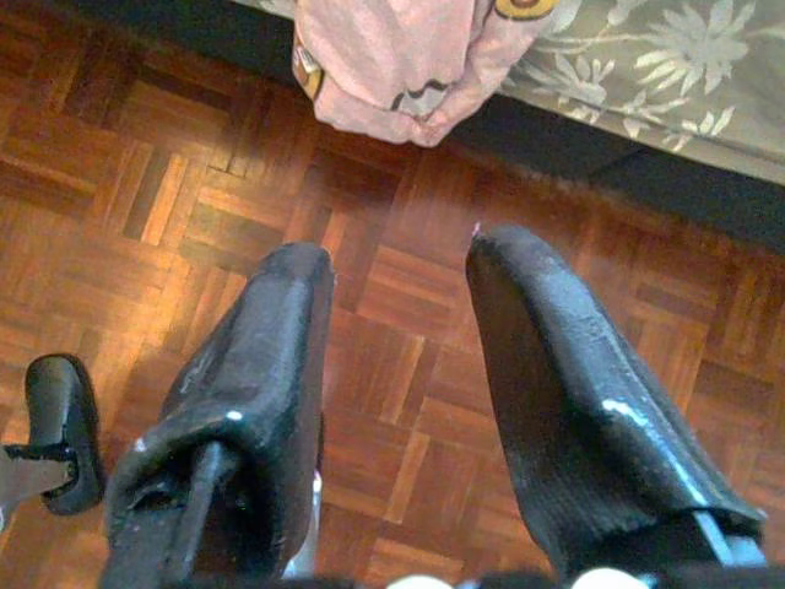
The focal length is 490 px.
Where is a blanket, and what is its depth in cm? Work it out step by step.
Position in the image: (393, 63)
Opposite edges: (294, 73), (507, 73)
Size in pixels = 507 - 294 = 213 px
Actual size ≈ 20.0 cm
Distance = focal length × actual size / size in pixels = 490 × 20.0 / 213 = 46.0 cm
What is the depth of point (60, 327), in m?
0.648
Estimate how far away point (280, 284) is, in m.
0.071
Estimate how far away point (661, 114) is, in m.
0.490
